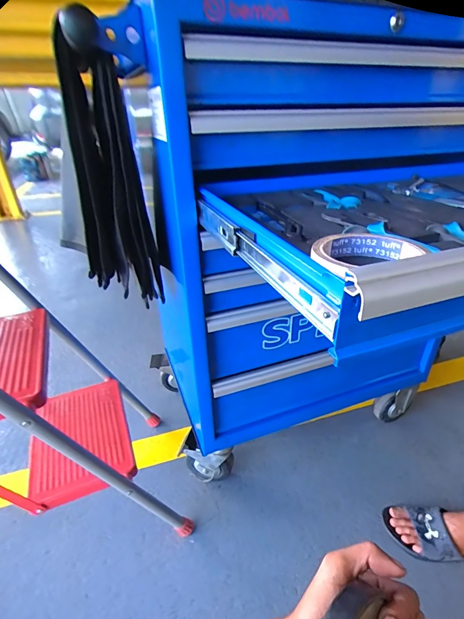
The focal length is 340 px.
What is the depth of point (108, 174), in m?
0.466
